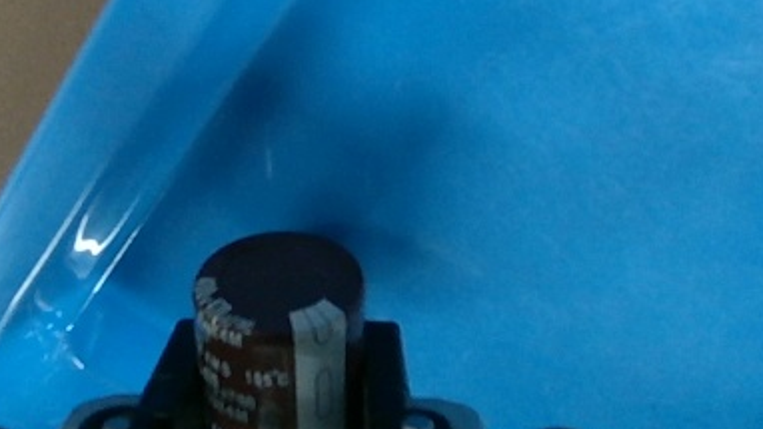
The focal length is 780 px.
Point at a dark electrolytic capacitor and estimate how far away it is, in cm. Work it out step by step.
Location: (280, 292)
Endpoints: (204, 381), (360, 381)
Size in the image = 360 - 204 = 156 px
Real size ≈ 2.6 cm
Distance from the camera = focal length · real size / size in the image = 780 · 2.6 / 156 = 13.0 cm
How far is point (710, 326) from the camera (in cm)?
16.0
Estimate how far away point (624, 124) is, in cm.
14.2
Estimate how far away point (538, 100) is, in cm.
14.2
